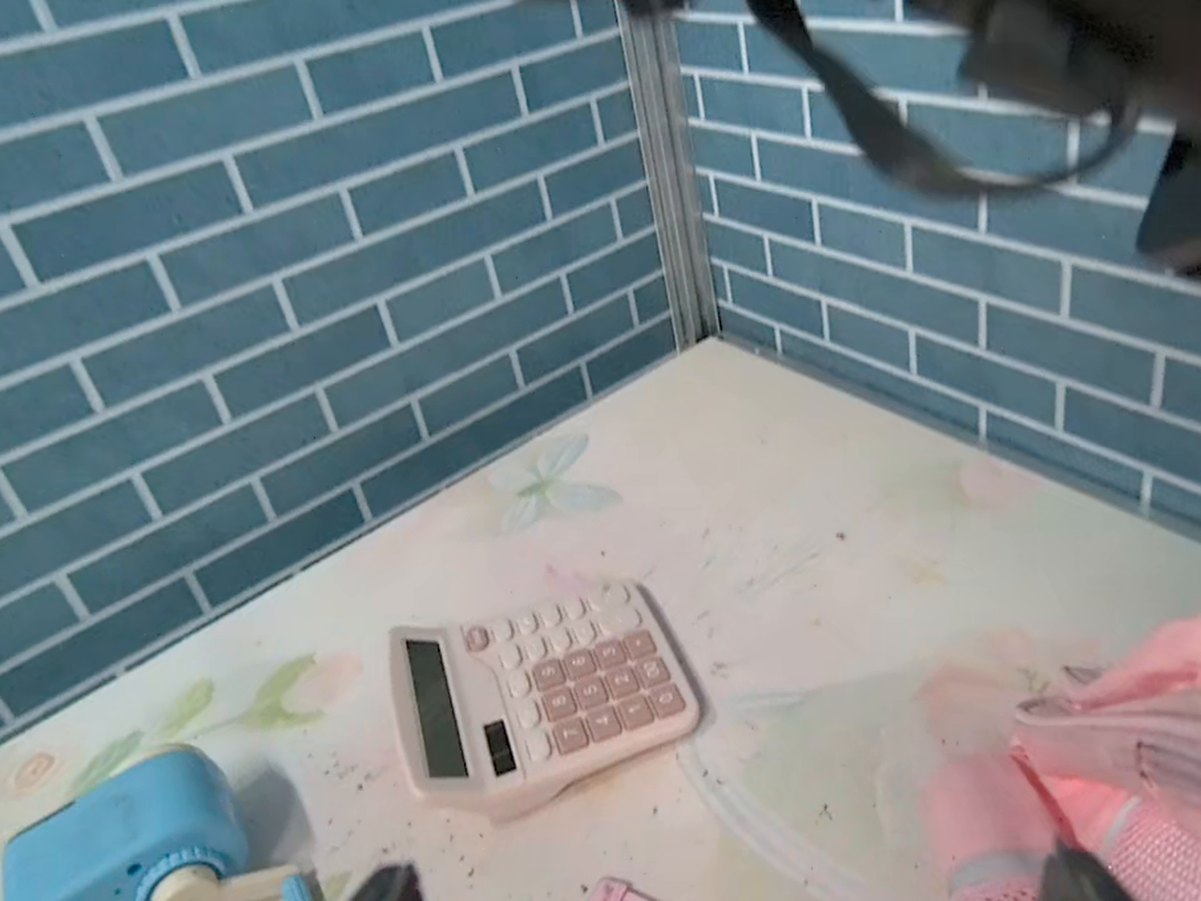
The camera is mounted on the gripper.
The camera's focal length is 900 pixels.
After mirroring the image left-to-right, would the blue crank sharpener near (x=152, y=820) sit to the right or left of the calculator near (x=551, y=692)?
right
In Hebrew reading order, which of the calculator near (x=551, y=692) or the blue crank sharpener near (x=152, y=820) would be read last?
the blue crank sharpener
